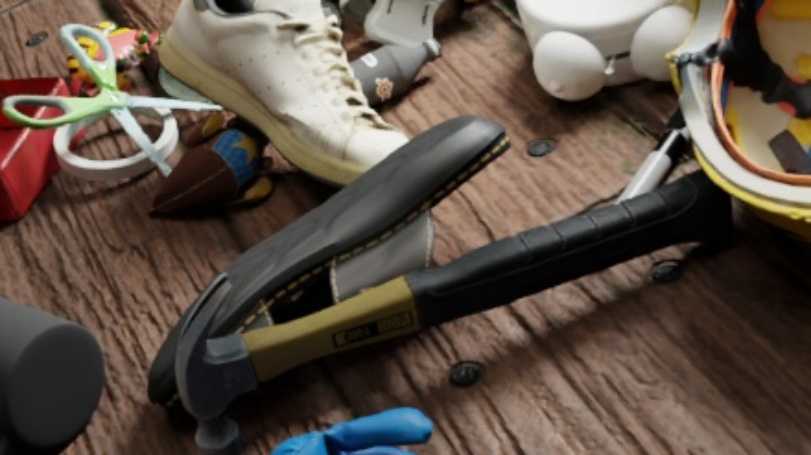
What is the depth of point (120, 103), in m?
1.256
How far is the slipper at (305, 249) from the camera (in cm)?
101.8
